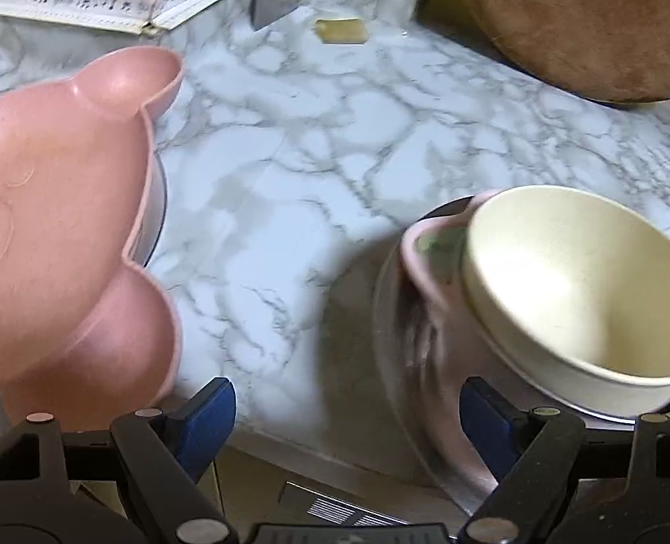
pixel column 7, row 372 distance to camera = 16 cm
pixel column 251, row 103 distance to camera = 37 cm
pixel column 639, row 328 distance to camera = 19 cm
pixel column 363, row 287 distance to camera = 27 cm
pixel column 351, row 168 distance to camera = 34 cm
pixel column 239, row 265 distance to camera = 27 cm
